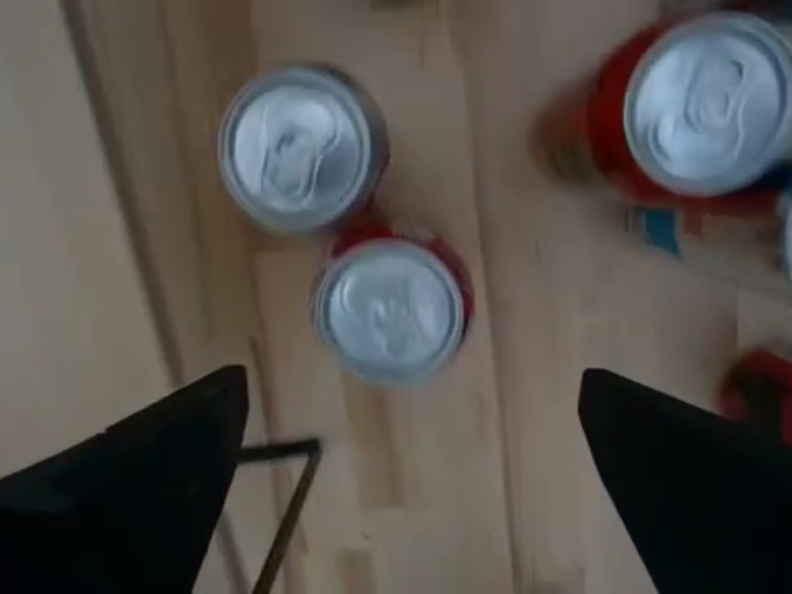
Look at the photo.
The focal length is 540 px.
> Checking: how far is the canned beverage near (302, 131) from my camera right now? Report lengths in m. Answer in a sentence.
From the lens, the canned beverage near (302, 131) is about 0.184m away.
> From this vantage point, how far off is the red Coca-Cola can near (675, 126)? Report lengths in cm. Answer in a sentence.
Seen from the camera, the red Coca-Cola can near (675, 126) lies at a depth of 17.0cm.
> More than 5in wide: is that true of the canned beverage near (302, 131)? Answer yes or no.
no
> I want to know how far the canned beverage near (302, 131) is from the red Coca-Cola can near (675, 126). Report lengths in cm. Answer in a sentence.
distance from the canned beverage near (302, 131) to the red Coca-Cola can near (675, 126) is roughly 12.2cm
